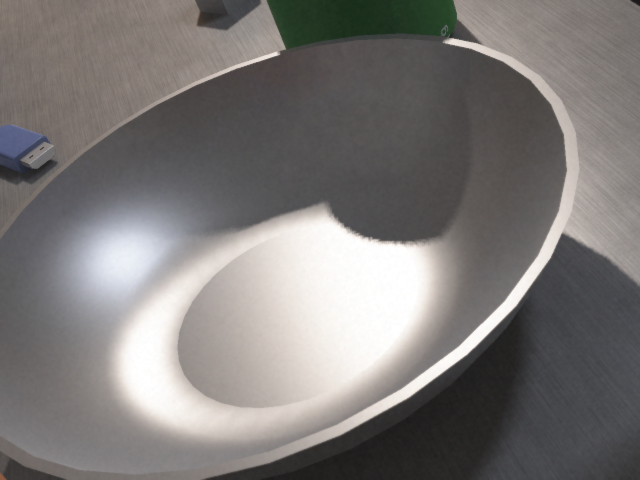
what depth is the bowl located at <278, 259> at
approx. 31.4 centimetres
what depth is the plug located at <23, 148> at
approx. 42.8 centimetres
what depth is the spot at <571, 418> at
approx. 23.4 centimetres
